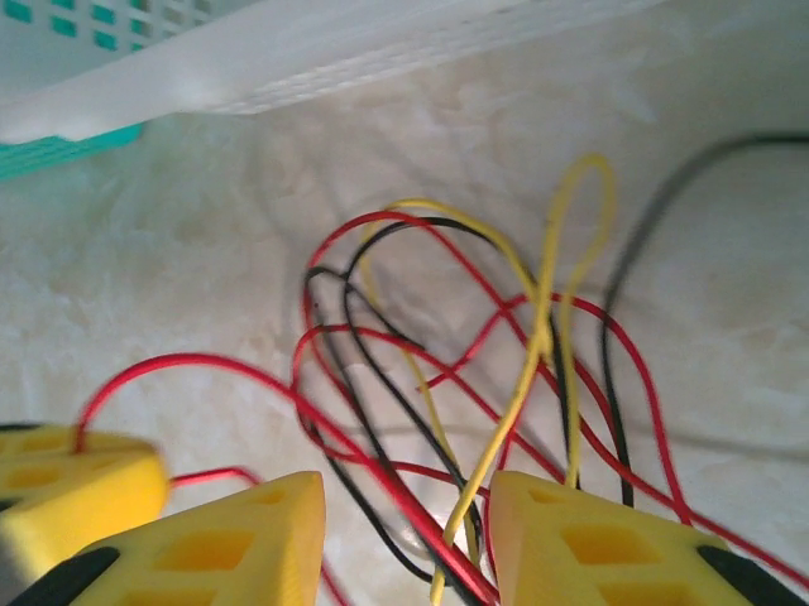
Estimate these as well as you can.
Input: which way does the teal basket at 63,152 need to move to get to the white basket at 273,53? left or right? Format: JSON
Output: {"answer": "right"}
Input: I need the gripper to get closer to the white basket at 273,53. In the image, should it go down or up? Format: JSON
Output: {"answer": "up"}
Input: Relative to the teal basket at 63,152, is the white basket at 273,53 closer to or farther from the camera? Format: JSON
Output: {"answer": "closer"}
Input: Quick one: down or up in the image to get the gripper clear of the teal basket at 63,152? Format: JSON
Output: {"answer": "down"}
